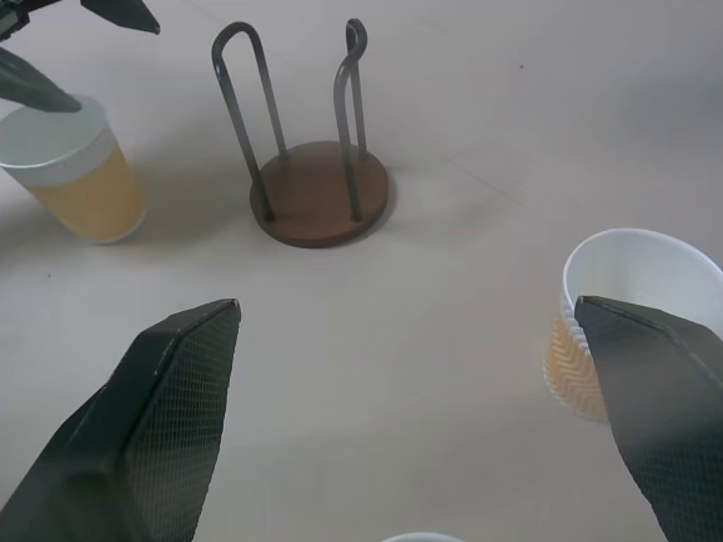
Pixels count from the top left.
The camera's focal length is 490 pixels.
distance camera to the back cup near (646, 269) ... 0.24 meters
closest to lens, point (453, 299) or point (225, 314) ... point (225, 314)
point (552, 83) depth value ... 0.43 meters
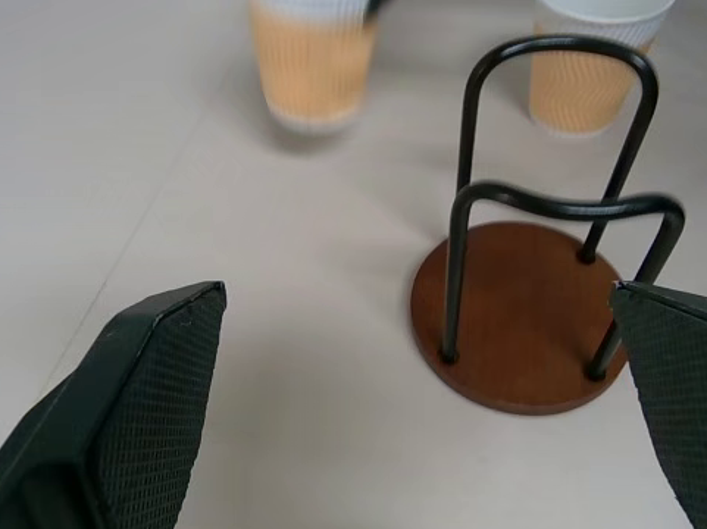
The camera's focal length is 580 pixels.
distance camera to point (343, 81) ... 0.30 meters
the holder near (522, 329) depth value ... 0.27 meters
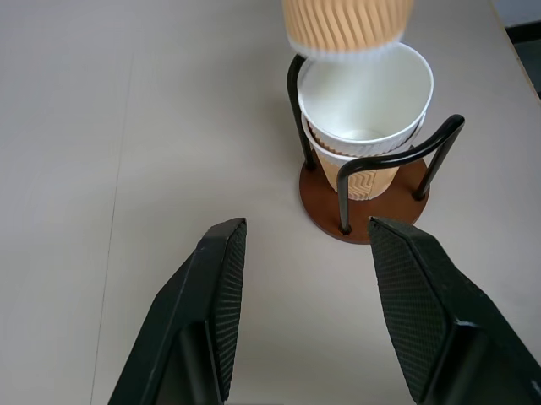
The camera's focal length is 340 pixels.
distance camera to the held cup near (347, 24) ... 0.14 meters
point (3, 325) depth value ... 0.32 meters
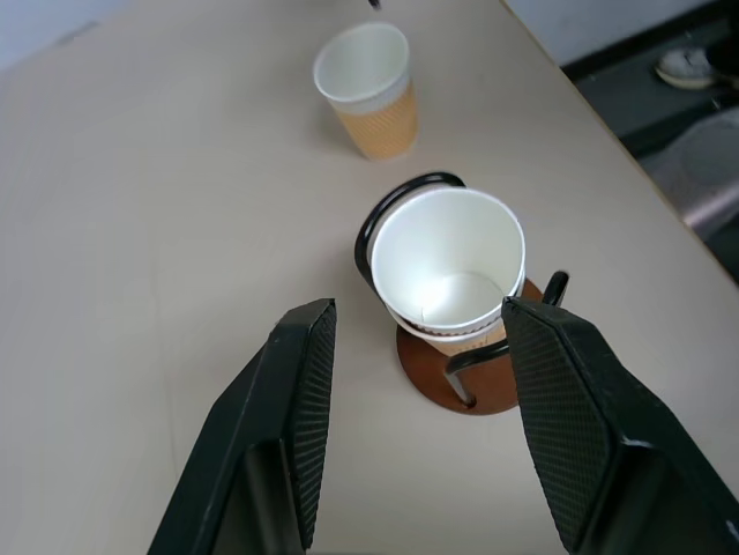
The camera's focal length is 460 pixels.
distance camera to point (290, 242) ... 0.38 meters
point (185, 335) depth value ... 0.38 meters
